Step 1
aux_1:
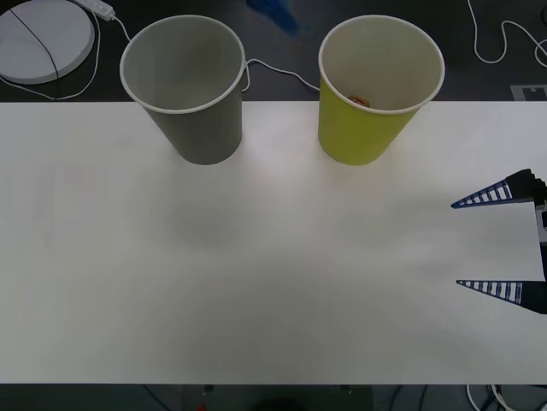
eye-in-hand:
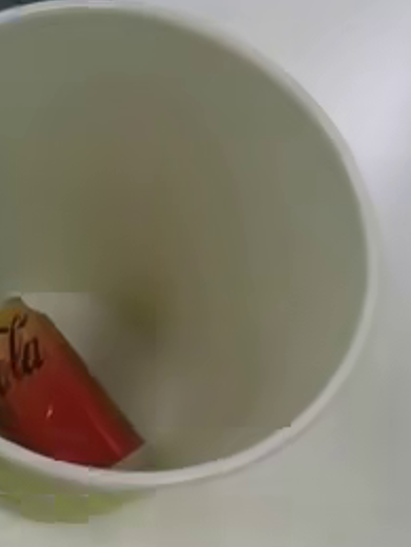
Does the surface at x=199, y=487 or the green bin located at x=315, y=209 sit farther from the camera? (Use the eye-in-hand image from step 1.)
The surface at x=199, y=487

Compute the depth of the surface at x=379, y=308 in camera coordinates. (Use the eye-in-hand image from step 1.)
Around 0.632m

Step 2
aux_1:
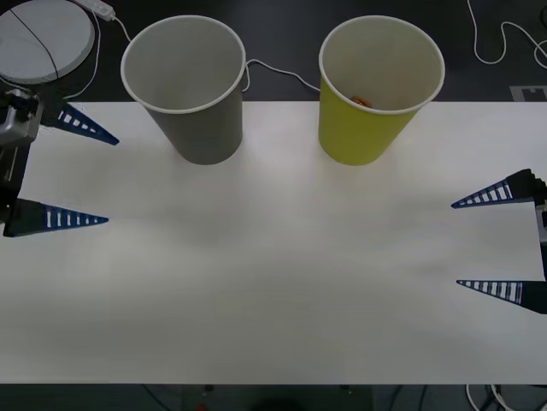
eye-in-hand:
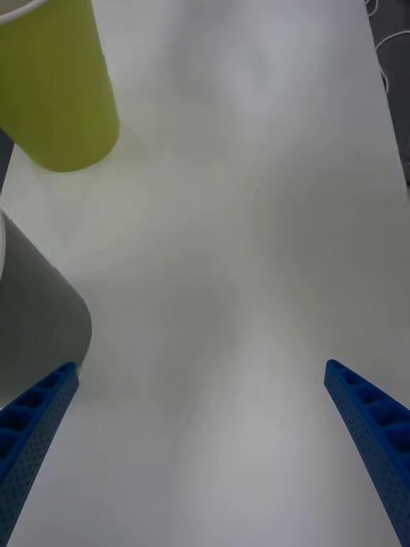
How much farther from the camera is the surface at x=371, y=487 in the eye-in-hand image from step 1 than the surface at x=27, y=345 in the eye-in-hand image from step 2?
0.278m

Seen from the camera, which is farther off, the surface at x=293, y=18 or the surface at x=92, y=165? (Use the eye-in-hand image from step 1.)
The surface at x=293, y=18

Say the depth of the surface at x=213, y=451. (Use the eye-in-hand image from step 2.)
Around 0.373m

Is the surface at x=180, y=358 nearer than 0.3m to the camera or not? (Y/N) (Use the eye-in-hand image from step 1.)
N

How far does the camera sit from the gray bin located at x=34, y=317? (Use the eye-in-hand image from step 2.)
Around 0.281m

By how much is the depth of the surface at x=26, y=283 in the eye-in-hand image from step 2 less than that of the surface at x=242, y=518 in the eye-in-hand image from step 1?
0.271m

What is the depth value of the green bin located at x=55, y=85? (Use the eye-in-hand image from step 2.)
Around 0.384m

